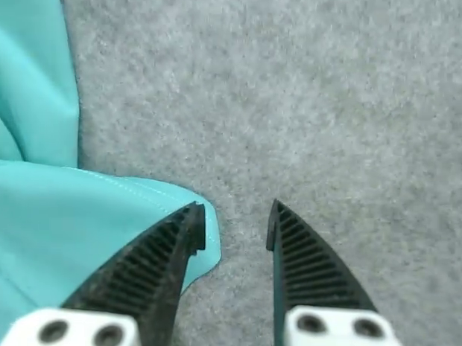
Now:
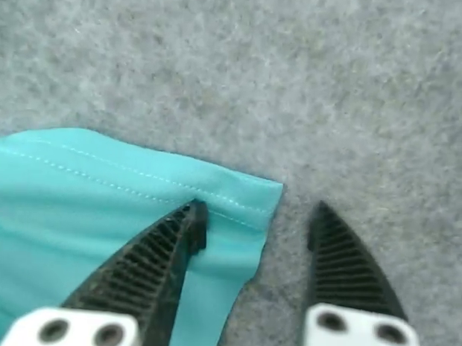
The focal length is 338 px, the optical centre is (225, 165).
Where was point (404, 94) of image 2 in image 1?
[380, 115]
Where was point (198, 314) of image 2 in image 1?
[219, 251]
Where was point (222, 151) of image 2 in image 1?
[254, 135]
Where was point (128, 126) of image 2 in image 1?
[192, 108]
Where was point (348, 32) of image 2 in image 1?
[349, 68]
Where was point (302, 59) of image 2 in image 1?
[317, 81]
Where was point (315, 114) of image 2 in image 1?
[321, 119]
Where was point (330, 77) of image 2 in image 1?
[334, 96]
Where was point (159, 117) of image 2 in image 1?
[214, 105]
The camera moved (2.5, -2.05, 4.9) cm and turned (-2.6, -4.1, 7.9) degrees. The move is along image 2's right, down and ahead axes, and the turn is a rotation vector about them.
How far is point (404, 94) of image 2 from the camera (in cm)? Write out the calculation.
Match in image 1: (380, 115)
Lens distortion: small
Without the rotation = (380, 115) rotated by (2.6, 4.1, -7.9) degrees = (402, 74)
Parallax in y = 74 - 94 = -20 px
Pixels from centre = 74 - 165 = -91 px
Depth = (focal length × move down - pixels from centre × move ahead) / parallax = (338 × (-2.05) - (-91) × 4.9) / (-20) = (-692.9 - (-445.9)) / (-20) = -247 / (-20) = 12.3 cm
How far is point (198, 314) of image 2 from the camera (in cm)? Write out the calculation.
Match in image 1: (219, 251)
Lens distortion: small
Without the rotation = (219, 251) rotated by (2.6, 4.1, -7.9) degrees = (254, 233)
Parallax in y = 233 - 314 = -81 px
Pixels from centre = 233 - 165 = 68 px
Depth = (focal length × move down - pixels from centre × move ahead) / parallax = (338 × (-2.05) - 68 × 4.9) / (-81) = (-692.9 - 333.2) / (-81) = -1026.1 / (-81) = 12.7 cm
